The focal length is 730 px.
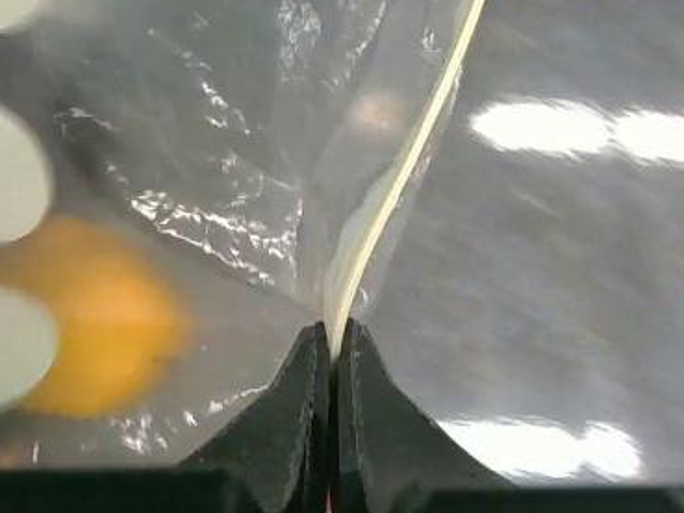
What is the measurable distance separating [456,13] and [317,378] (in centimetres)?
21.3

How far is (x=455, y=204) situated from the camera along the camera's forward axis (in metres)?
0.287

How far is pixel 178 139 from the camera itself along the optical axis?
27.3cm

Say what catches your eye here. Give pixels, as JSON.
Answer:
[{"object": "clear zip-top bag", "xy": [243, 63]}]

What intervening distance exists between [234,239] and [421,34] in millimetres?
108

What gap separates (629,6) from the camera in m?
0.289

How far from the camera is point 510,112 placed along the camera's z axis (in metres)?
0.287

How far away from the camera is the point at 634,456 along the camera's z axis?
0.969 ft

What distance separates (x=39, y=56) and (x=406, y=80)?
137 mm

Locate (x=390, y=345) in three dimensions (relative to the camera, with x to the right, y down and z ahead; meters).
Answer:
(0.019, 0.035, 0.287)

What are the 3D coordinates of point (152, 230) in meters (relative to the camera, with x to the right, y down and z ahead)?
(-0.070, -0.010, 0.270)

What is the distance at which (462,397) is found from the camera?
290mm

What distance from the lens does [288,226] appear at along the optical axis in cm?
28.0

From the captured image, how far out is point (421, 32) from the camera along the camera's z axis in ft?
0.931

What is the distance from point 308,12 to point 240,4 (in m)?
0.026
